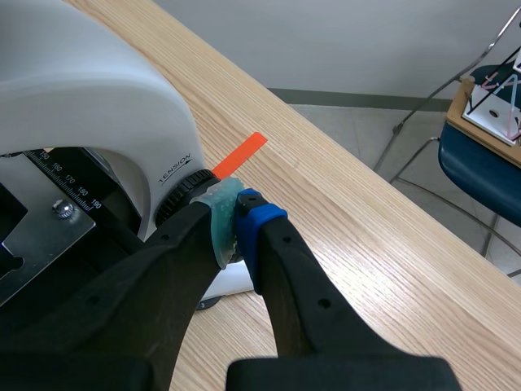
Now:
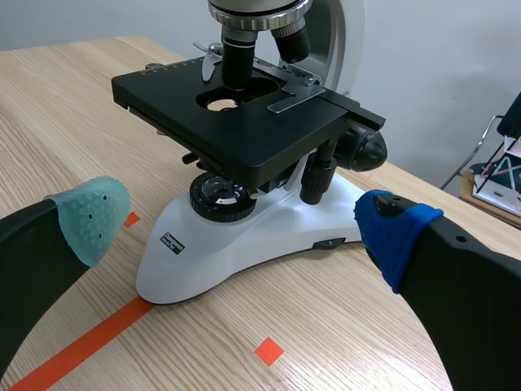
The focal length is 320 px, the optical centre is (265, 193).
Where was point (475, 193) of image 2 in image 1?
[466, 114]
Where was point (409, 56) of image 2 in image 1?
out of view
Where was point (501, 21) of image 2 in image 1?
out of view
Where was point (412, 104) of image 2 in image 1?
out of view
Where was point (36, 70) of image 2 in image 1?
out of view
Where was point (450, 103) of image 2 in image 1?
out of view
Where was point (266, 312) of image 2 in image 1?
out of view
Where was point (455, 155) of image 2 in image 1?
[463, 49]
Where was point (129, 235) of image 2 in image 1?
out of view
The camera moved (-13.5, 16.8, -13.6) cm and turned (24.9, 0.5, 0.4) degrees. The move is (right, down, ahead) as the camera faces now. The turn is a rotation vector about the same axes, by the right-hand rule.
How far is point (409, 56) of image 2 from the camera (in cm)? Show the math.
In image 1: out of view, so can't triangulate
Estimated depth ≈ 125.9 cm
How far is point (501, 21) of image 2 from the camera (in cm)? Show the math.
In image 1: out of view, so can't triangulate
Estimated depth ≈ 109.3 cm
